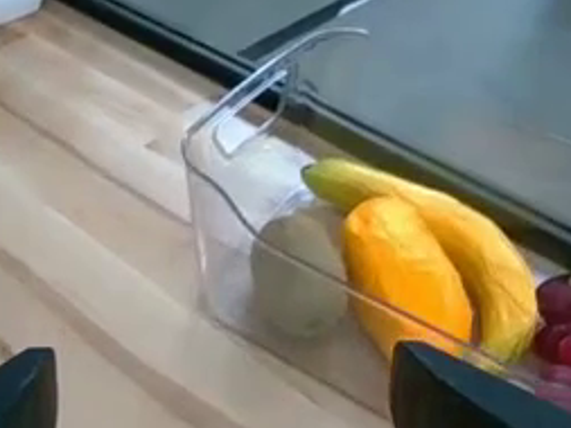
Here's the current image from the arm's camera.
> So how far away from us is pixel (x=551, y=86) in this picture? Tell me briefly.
Seen from the camera, pixel (x=551, y=86) lies at a depth of 90.2 inches.
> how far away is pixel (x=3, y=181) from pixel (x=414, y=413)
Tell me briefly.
The distance separating pixel (x=414, y=413) and pixel (x=3, y=181) is roughly 17.0 inches.
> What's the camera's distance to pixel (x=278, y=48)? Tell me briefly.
In this image, the depth of pixel (x=278, y=48) is roughly 90.2 inches.
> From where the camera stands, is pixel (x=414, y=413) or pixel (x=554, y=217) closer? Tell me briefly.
Between pixel (x=414, y=413) and pixel (x=554, y=217), the one more in the foreground is pixel (x=414, y=413).
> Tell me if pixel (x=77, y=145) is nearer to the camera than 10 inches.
no
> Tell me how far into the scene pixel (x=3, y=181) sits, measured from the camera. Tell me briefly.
In camera coordinates, pixel (x=3, y=181) has a depth of 18.8 inches.
